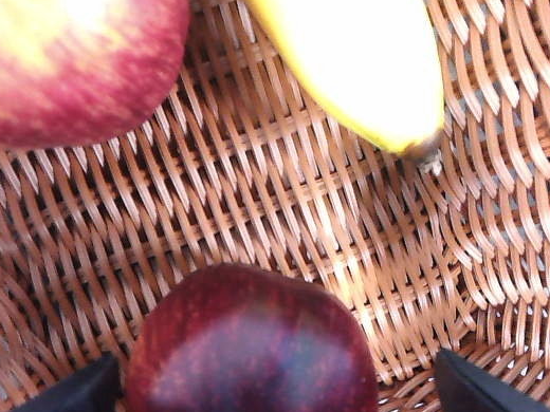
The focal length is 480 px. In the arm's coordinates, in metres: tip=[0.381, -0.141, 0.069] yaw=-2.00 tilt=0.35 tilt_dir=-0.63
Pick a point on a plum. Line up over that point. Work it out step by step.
Plum: at (251, 388)
Going straight down, the gripper lands at: (282, 365)
Offset right in the picture ~ -0.009 m
Offset up in the picture ~ 0.003 m
Picture right, in the arm's axes = (cos(yaw), sin(yaw)) = (cos(-2.00), sin(-2.00)) = (-0.416, -0.909)
Picture up, in the arm's axes = (-sin(yaw), cos(yaw)) = (0.909, -0.416)
Move = offset right * picture right + offset up * picture up = -0.009 * (-0.416, -0.909) + 0.003 * (0.909, -0.416) = (0.006, 0.007) m
Goal = tip + move = (0.381, -0.141) + (0.006, 0.007) = (0.387, -0.134) m
Length of the move = sqrt(0.006**2 + 0.007**2) = 0.009 m
Lined up to begin with (within 0.02 m)? 0.009 < 0.02, so yes
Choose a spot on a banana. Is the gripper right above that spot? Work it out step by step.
Banana: at (365, 59)
Going straight down, the gripper lands at: (282, 365)
Offset right in the picture ~ 0.019 m
Offset up in the picture ~ 0.075 m
Picture right, in the arm's axes = (cos(yaw), sin(yaw)) = (cos(-2.00), sin(-2.00)) = (-0.416, -0.909)
Picture up, in the arm's axes = (-sin(yaw), cos(yaw)) = (0.909, -0.416)
Move = offset right * picture right + offset up * picture up = 0.019 * (-0.416, -0.909) + 0.075 * (0.909, -0.416) = (0.060, -0.048) m
Goal = tip + move = (0.381, -0.141) + (0.060, -0.048) = (0.441, -0.189) m
Length of the move = sqrt(0.060**2 + (-0.048)**2) = 0.077 m
Lined up (within 0.02 m)? 0.077 >= 0.02, so no
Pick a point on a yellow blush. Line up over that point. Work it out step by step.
Yellow blush: at (50, 64)
Going straight down, the gripper lands at: (282, 365)
Offset right in the picture ~ -0.045 m
Offset up in the picture ~ 0.064 m
Picture right, in the arm's axes = (cos(yaw), sin(yaw)) = (cos(-2.00), sin(-2.00)) = (-0.416, -0.909)
Picture up, in the arm's axes = (-sin(yaw), cos(yaw)) = (0.909, -0.416)
Move = offset right * picture right + offset up * picture up = -0.045 * (-0.416, -0.909) + 0.064 * (0.909, -0.416) = (0.077, 0.014) m
Goal = tip + move = (0.381, -0.141) + (0.077, 0.014) = (0.458, -0.127) m
Length of the move = sqrt(0.077**2 + 0.014**2) = 0.078 m
Lined up to begin with (within 0.02 m)? 0.078 >= 0.02, so no
